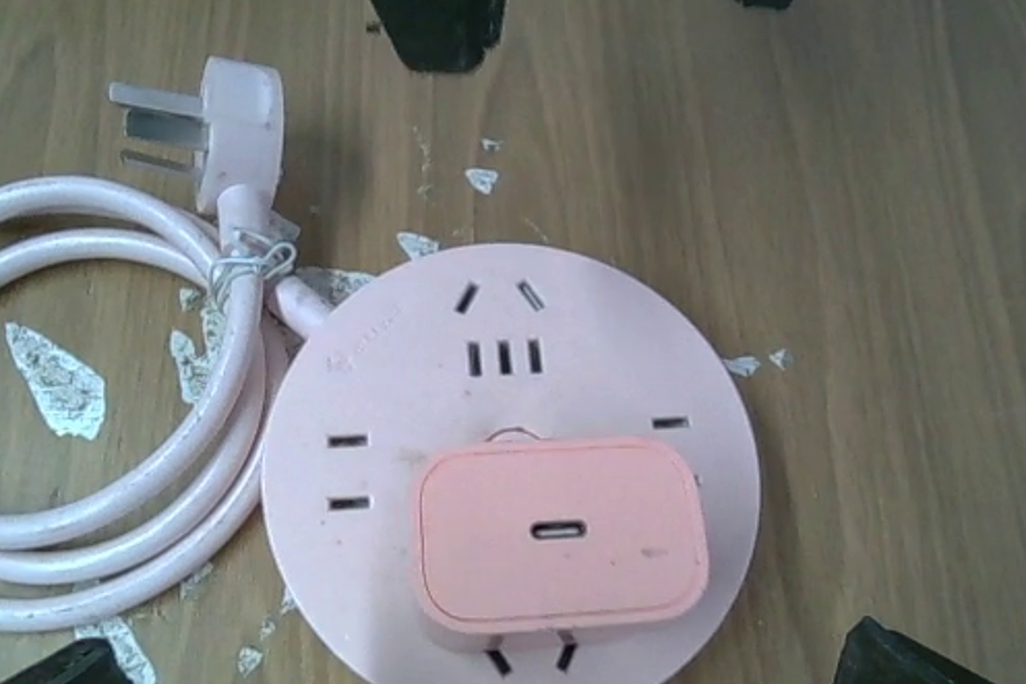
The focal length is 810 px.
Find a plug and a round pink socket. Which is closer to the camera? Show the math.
Plug: pixel (553, 540), depth ≈ 11.5 cm
Round pink socket: pixel (470, 344), depth ≈ 17.0 cm
Comparison: 11.5 < 17.0
Closer to the camera: plug
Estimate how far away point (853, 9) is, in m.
0.248
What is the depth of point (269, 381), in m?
0.185
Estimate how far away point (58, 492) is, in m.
0.183
